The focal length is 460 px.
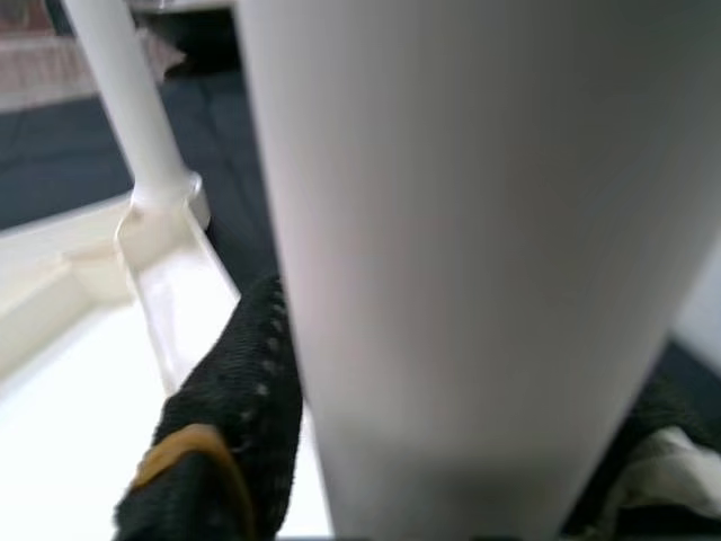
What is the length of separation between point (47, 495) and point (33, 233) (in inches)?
7.29

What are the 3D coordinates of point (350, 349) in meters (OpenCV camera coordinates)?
(-0.001, 0.011, 0.060)

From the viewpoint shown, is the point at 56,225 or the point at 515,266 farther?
the point at 56,225

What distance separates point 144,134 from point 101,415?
0.583 feet

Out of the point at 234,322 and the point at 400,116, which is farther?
the point at 234,322

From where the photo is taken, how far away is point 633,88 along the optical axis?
4.0 cm

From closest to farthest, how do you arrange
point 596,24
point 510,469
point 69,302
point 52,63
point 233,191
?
1. point 596,24
2. point 510,469
3. point 69,302
4. point 233,191
5. point 52,63

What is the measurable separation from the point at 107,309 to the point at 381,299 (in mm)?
280

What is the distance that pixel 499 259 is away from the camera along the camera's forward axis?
4.7 centimetres

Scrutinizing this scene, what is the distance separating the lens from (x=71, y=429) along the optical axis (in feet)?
0.718

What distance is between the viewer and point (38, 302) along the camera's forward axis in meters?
0.265

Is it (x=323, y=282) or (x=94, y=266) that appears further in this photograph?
(x=94, y=266)

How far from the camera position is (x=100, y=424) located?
22.1 cm

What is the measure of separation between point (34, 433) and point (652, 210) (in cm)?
26.7

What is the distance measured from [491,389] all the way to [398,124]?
34 millimetres

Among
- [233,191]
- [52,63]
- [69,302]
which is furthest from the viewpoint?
[52,63]

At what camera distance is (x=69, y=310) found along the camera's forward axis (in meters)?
0.273

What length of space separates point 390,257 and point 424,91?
1.7cm

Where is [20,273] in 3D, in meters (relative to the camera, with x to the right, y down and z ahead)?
(-0.215, 0.004, 0.288)

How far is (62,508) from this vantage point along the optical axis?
0.187 meters

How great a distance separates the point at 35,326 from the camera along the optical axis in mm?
261

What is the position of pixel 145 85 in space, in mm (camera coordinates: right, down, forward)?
(-135, -114, 286)

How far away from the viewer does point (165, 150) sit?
1.025 feet
